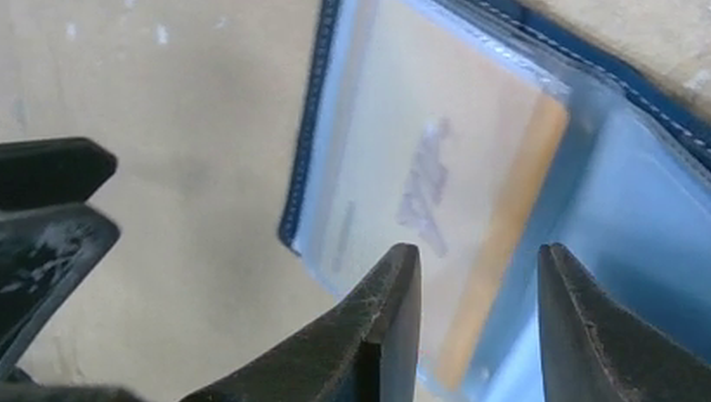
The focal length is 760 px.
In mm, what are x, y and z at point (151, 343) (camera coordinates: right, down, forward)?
(-87, 63, 352)

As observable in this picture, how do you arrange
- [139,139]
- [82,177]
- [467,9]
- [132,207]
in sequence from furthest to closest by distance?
[132,207]
[139,139]
[82,177]
[467,9]

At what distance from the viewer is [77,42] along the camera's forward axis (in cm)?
32.1

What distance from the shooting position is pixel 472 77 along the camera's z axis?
0.158 meters

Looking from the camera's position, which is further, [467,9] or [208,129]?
[208,129]

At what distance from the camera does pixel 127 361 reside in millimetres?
378

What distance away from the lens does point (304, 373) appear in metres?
0.086

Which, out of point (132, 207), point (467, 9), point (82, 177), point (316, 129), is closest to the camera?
point (467, 9)

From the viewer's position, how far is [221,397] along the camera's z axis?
0.261ft

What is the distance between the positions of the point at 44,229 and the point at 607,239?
0.131m

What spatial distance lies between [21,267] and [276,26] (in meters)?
0.090

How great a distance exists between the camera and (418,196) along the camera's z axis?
18.1 centimetres

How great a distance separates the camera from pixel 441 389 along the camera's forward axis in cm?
19.2

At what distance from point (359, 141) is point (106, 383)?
26.9 cm

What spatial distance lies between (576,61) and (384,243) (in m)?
0.074

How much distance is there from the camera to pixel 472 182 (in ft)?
0.541

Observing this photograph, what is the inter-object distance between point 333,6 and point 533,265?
8.4 centimetres

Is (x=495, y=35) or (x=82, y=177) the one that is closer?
(x=495, y=35)

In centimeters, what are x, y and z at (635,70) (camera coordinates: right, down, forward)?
(5.4, -2.6, 13.9)

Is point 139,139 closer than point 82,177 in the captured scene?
No

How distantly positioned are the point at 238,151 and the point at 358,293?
14.7 centimetres

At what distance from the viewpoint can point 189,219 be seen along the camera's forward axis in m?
0.292

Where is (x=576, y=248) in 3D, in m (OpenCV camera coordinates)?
(0.045, 0.010, 0.147)
